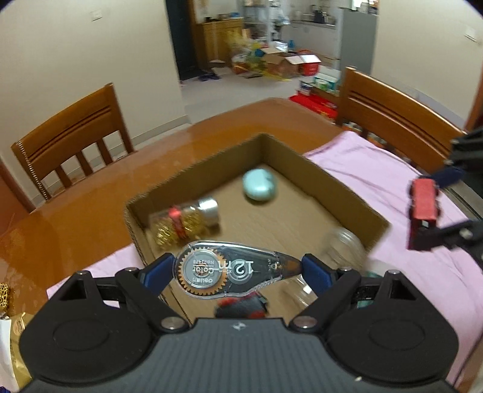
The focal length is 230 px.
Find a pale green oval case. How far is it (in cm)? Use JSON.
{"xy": [259, 187], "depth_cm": 33.2}
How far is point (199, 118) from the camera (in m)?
2.135
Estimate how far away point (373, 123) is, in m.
0.516
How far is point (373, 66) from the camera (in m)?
1.284
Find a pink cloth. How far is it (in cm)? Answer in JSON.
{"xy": [377, 169], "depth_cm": 38.8}
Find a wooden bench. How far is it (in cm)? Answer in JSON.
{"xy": [75, 127], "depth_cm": 53.3}
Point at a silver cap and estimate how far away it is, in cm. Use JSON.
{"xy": [209, 211], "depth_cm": 28.8}
